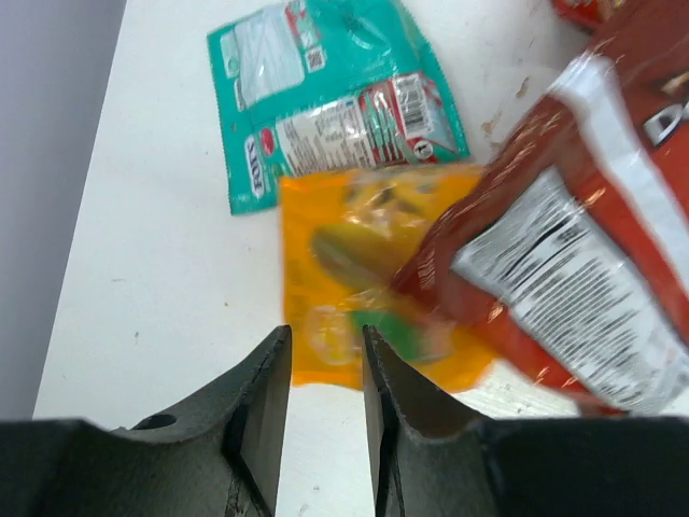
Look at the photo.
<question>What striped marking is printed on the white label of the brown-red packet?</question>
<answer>Barcode</answer>
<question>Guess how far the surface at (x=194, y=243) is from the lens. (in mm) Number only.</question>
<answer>328</answer>
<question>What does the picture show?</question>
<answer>A black two-fingered gripper reaches toward teal, orange and brown-red packets on a white surface.</answer>
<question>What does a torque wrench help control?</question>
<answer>How tightly a fastener is turned</answer>
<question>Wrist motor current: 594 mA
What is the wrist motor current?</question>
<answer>The wrist motor current is 594 mA.</answer>
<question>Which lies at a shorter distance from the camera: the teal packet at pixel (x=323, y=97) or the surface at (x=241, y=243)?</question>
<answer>teal packet at pixel (x=323, y=97)</answer>
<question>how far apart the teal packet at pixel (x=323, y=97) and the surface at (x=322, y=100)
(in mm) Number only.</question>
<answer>2</answer>
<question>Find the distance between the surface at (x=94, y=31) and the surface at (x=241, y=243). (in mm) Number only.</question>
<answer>218</answer>
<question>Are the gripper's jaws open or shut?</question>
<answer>The gripper's jaws are open.</answer>
